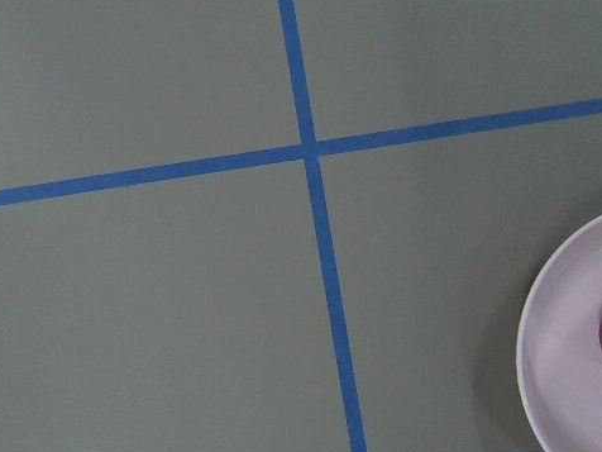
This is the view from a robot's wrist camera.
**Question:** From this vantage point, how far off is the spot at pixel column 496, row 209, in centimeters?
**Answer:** That's 39.9cm.

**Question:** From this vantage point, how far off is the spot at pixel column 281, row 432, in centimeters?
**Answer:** That's 37.5cm.

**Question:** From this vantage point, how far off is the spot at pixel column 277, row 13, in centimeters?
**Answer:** That's 39.9cm.

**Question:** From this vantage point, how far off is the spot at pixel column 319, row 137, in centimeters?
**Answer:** That's 39.5cm.

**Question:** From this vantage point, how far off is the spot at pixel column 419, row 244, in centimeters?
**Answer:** That's 39.3cm.

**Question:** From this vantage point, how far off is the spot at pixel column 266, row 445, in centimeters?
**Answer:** That's 37.3cm.

